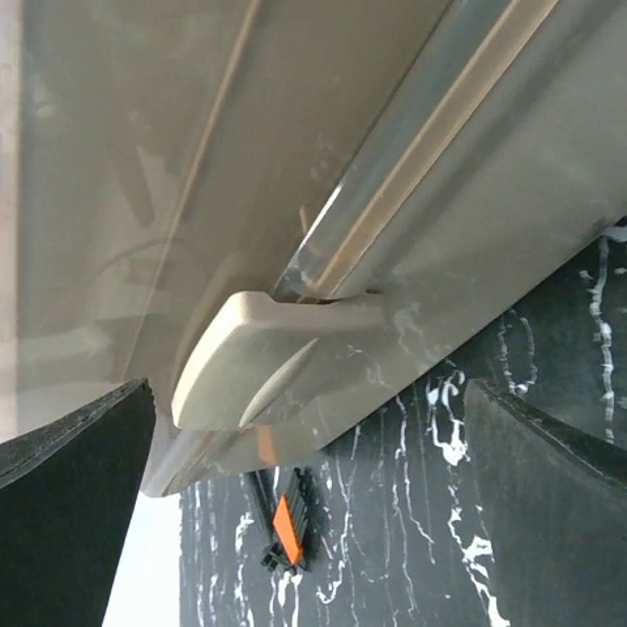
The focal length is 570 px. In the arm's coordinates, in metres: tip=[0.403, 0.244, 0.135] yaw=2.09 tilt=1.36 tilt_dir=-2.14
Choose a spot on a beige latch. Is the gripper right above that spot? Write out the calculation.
Beige latch: at (254, 359)
Spot straight below the gripper: (618, 395)
Offset right in the picture ≈ -0.041 m
Offset up in the picture ≈ 0.013 m
Picture right, in the arm's axes = (cos(yaw), sin(yaw)) = (cos(2.09), sin(2.09)) = (-0.496, 0.868)
Picture up, in the arm's axes = (-sin(yaw), cos(yaw)) = (-0.868, -0.496)
Move = offset right * picture right + offset up * picture up = -0.041 * (-0.496, 0.868) + 0.013 * (-0.868, -0.496) = (0.009, -0.042) m
Target = tip + move = (0.403, 0.244) + (0.009, -0.042) = (0.412, 0.202) m
Length of the move = sqrt(0.009^2 + (-0.042)^2) = 0.043 m
Lined up (within 0.02 m)? 0.043 >= 0.02, so no
